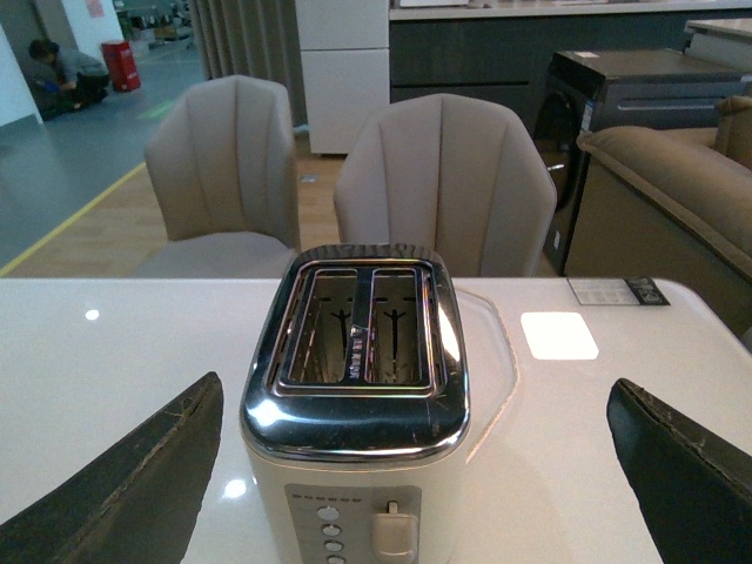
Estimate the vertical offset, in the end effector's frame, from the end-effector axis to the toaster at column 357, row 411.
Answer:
14.1 centimetres down.
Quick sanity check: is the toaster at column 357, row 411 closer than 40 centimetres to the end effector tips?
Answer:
Yep.
